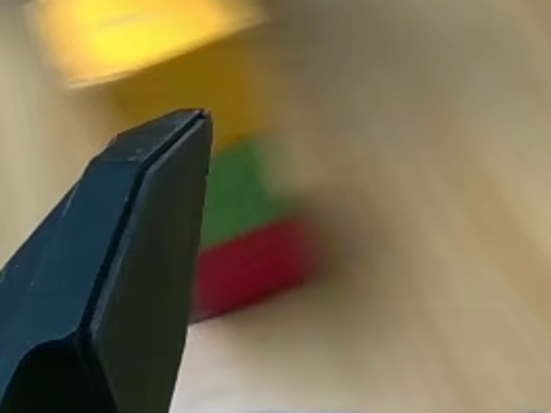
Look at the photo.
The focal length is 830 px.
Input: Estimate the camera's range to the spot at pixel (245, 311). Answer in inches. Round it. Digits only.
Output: 11
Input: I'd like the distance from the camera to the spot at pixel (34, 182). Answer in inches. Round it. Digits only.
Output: 13
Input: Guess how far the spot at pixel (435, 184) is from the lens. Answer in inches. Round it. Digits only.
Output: 12
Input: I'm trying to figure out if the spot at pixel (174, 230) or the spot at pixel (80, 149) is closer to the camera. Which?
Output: spot at pixel (174, 230)
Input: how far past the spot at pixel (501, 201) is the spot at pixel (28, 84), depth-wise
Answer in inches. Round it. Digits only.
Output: 3
